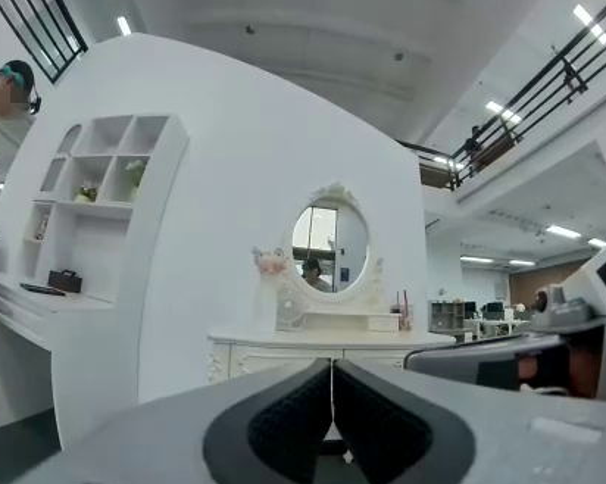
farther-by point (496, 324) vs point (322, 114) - 3.2m
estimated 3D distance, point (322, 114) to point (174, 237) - 1.3m
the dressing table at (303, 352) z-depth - 0.7m
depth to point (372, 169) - 1.5m
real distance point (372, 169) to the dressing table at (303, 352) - 1.3m
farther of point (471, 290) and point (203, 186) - Point (471, 290)
